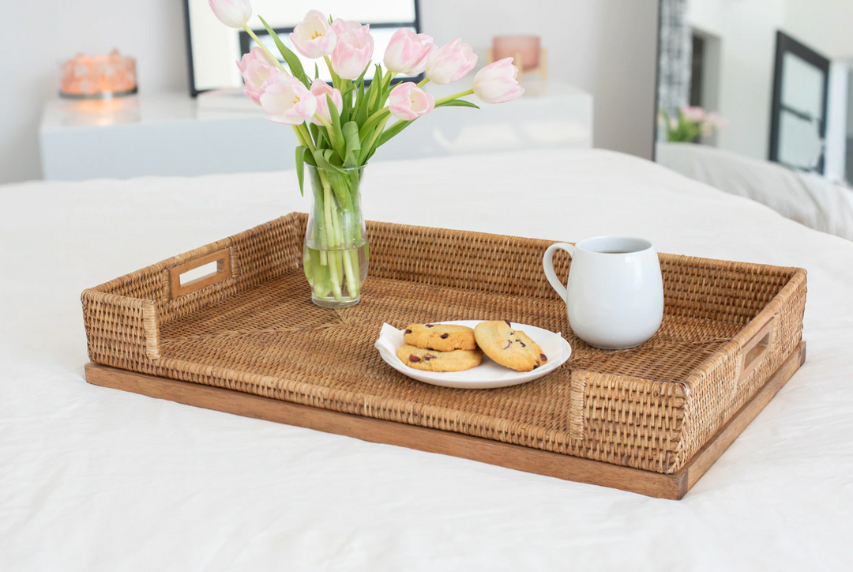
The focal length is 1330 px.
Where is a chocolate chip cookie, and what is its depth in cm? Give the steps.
Pixel: (439, 359)
Endpoints: (396, 356), (482, 360)
Apparent size = √((482 − 396)² + (360 − 356)²) = 86 px
Real size ≈ 7.5 cm
Depth = focal length × real size ÷ apparent size = 1330 × 7.5 ÷ 86 = 116.0 cm
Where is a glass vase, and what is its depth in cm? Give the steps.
Pixel: (336, 236)
Endpoints: (334, 170), (336, 306)
Apparent size = √((336 − 334)² + (306 − 170)²) = 136 px
Real size ≈ 14.0 cm
Depth = focal length × real size ÷ apparent size = 1330 × 14.0 ÷ 136 = 136.9 cm
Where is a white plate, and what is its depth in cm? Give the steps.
Pixel: (486, 368)
Endpoints: (384, 359), (568, 358)
Apparent size = √((568 − 384)² + (359 − 358)²) = 184 px
Real size ≈ 16.1 cm
Depth = focal length × real size ÷ apparent size = 1330 × 16.1 ÷ 184 = 116.4 cm
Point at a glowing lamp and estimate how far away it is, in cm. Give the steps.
Pixel: (98, 77)
Endpoints: (60, 80), (136, 73)
Apparent size = √((136 − 60)² + (80 − 73)²) = 76 px
Real size ≈ 18.5 cm
Depth = focal length × real size ÷ apparent size = 1330 × 18.5 ÷ 76 = 323.8 cm
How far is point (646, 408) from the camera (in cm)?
102.3
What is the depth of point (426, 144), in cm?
318.4
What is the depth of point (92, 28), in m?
3.392
